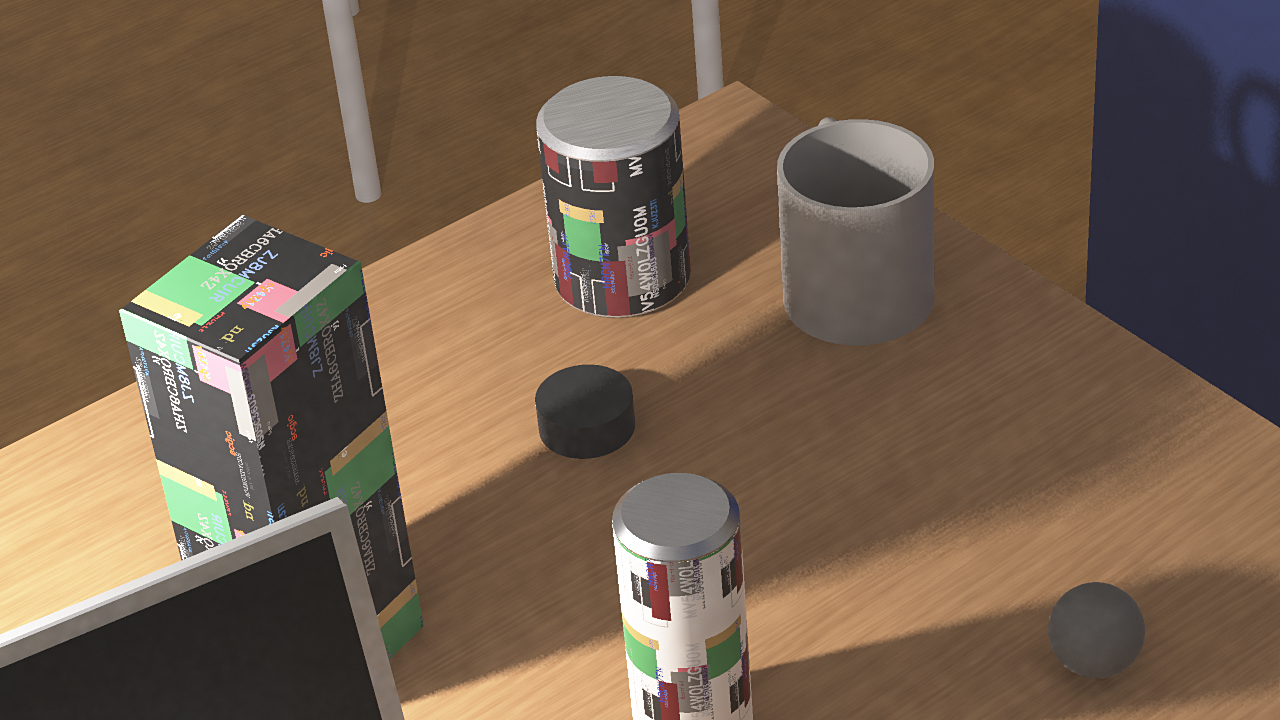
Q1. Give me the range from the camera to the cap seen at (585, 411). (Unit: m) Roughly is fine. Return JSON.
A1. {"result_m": 1.3}

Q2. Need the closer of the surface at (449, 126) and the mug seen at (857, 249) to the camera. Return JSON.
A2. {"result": "mug seen at (857, 249)"}

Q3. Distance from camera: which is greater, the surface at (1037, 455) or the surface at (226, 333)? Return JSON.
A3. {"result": "surface at (1037, 455)"}

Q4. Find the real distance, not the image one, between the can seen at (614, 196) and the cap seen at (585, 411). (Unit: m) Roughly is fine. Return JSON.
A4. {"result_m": 0.1}

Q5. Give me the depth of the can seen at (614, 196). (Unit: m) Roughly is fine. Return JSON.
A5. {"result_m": 1.4}

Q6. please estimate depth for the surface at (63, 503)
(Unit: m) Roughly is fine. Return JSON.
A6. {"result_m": 1.3}

